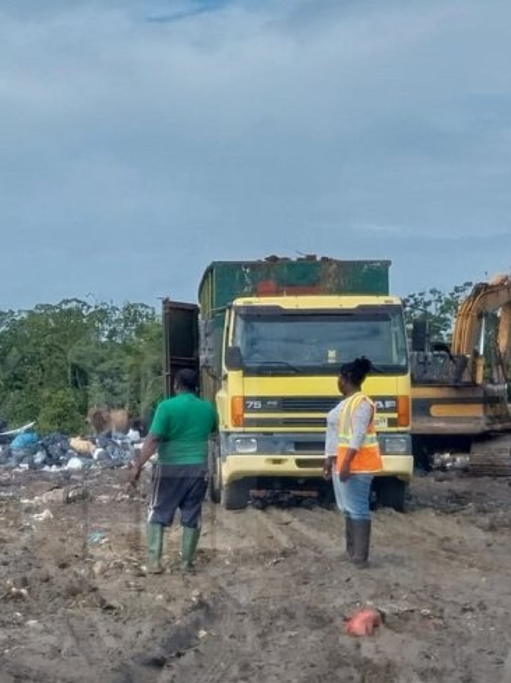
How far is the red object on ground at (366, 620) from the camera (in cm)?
851.6
